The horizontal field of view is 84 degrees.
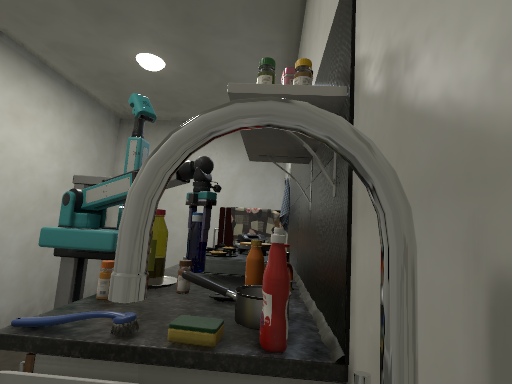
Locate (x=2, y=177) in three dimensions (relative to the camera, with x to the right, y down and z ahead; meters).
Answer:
(-2.156, -0.123, 2.423)

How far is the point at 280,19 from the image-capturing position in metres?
2.017

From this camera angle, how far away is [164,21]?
6.925ft

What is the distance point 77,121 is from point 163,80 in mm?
1191

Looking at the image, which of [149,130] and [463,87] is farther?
[149,130]

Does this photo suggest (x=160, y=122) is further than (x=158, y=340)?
Yes

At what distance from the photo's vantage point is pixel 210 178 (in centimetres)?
106.2

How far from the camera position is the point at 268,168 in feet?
12.969

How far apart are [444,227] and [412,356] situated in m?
0.112

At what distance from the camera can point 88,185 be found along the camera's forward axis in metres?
1.617

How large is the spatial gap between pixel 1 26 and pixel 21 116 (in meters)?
0.710

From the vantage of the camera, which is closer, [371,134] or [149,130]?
[371,134]

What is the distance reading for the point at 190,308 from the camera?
0.756m

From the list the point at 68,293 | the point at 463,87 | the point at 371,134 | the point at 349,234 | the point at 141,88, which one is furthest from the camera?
the point at 141,88

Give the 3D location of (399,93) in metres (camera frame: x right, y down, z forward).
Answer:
(0.173, -0.119, 0.343)

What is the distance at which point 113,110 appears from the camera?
12.747 feet

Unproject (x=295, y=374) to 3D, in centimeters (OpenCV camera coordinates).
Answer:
(6.8, 31.3, 48.8)

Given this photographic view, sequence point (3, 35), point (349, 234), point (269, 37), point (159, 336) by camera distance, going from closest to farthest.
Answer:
point (349, 234)
point (159, 336)
point (269, 37)
point (3, 35)

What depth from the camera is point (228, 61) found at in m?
2.568

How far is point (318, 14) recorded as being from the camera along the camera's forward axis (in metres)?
1.179

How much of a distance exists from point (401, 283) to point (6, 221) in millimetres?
3233

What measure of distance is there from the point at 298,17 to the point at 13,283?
3.282 m

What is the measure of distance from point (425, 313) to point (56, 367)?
612 mm
